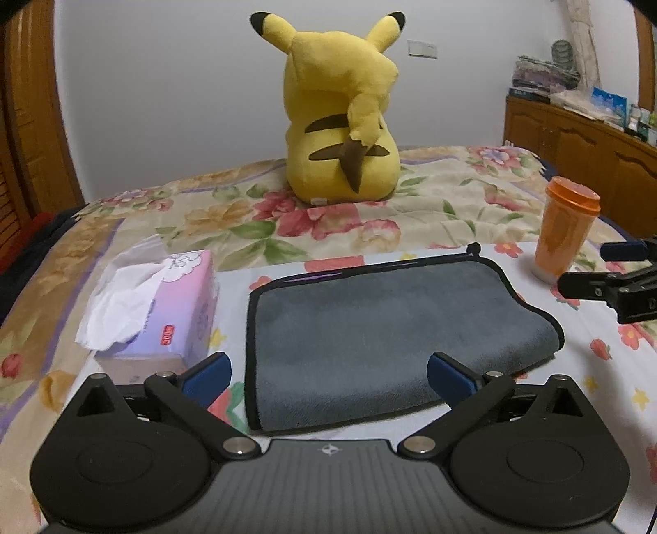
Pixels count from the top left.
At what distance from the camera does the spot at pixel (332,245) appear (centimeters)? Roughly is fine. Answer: roughly 46 centimeters
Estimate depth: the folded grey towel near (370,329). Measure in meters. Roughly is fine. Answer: roughly 0.28 meters
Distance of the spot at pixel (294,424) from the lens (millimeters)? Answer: roughly 204 millimeters
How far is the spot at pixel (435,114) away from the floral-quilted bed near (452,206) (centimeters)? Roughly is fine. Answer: roughly 122 centimeters
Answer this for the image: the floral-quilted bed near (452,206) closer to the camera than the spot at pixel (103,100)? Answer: yes
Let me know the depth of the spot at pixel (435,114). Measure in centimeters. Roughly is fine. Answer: roughly 143 centimeters
